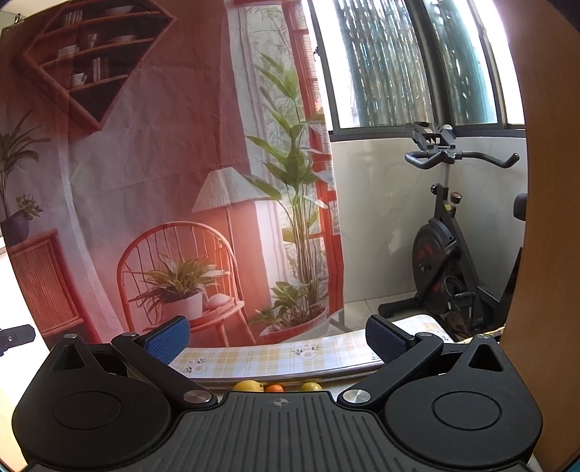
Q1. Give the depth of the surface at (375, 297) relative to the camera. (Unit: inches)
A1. Approximately 63.7 in.

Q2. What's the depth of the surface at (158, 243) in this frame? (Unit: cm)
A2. Approximately 76.6 cm.

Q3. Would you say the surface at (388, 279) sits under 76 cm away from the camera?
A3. No.

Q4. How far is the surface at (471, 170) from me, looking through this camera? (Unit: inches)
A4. Approximately 41.7 in.

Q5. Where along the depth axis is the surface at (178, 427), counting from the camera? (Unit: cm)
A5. Approximately 4.7 cm.

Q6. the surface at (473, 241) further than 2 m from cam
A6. No.

